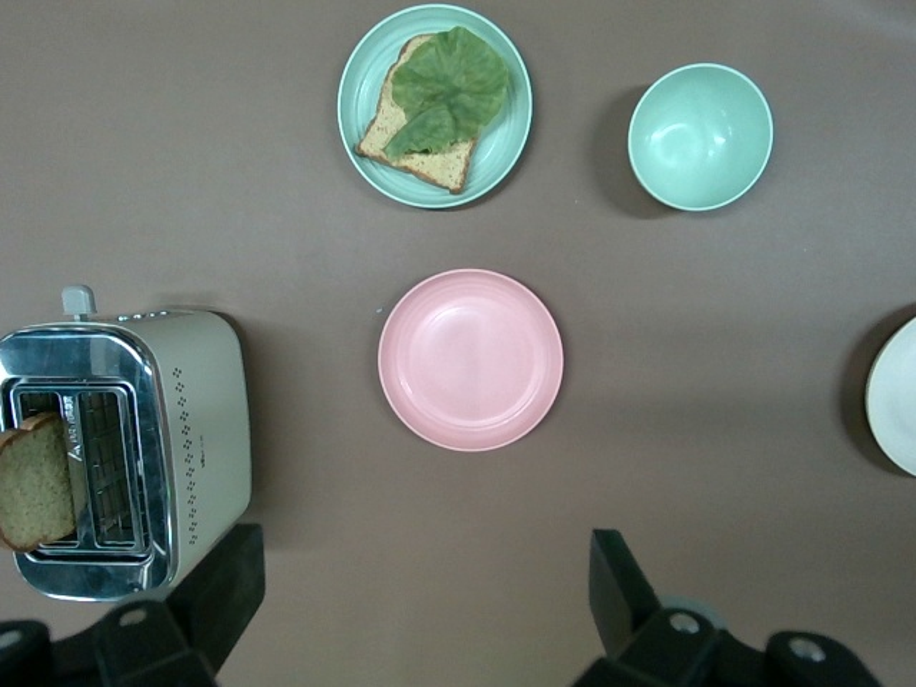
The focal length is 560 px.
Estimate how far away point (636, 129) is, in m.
0.540
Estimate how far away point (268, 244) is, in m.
0.615
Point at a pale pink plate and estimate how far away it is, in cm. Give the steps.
Pixel: (470, 359)
Edges: (378, 360), (564, 360)
Size in the image = 564 - 378 = 186 px
Real size ≈ 20.4 cm
Depth = focal length · real size / size in the image = 560 · 20.4 / 186 = 61.4 cm
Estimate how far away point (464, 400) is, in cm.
62.5
